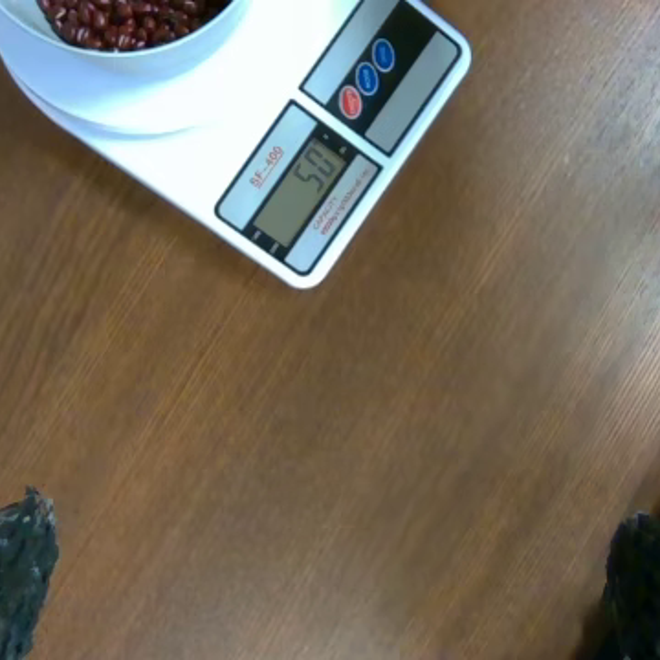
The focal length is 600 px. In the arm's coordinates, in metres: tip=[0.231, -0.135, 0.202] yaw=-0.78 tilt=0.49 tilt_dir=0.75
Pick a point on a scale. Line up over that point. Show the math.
Scale: at (270, 138)
Going straight down, the gripper lands at: (332, 411)
Offset right in the picture ~ -0.031 m
Offset up in the picture ~ 0.134 m
Picture right, in the arm's axes = (cos(yaw), sin(yaw)) = (cos(-0.78), sin(-0.78)) = (0.711, -0.703)
Picture up, in the arm's axes = (-sin(yaw), cos(yaw)) = (0.703, 0.711)
Move = offset right * picture right + offset up * picture up = -0.031 * (0.711, -0.703) + 0.134 * (0.703, 0.711) = (0.072, 0.117) m
Goal = tip + move = (0.231, -0.135) + (0.072, 0.117) = (0.303, -0.018) m
Length of the move = sqrt(0.072**2 + 0.117**2) = 0.137 m
Lined up already (within 0.02 m)? 0.137 >= 0.02, so no
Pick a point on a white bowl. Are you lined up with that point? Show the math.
White bowl: at (167, 61)
Going straight down, the gripper lands at: (332, 411)
Offset right in the picture ~ -0.067 m
Offset up in the picture ~ 0.146 m
Picture right, in the arm's axes = (cos(yaw), sin(yaw)) = (cos(-0.78), sin(-0.78)) = (0.711, -0.703)
Picture up, in the arm's axes = (-sin(yaw), cos(yaw)) = (0.703, 0.711)
Move = offset right * picture right + offset up * picture up = -0.067 * (0.711, -0.703) + 0.146 * (0.703, 0.711) = (0.055, 0.151) m
Goal = tip + move = (0.231, -0.135) + (0.055, 0.151) = (0.286, 0.016) m
Length of the move = sqrt(0.055**2 + 0.151**2) = 0.161 m
Lined up (within 0.02 m)? 0.161 >= 0.02, so no
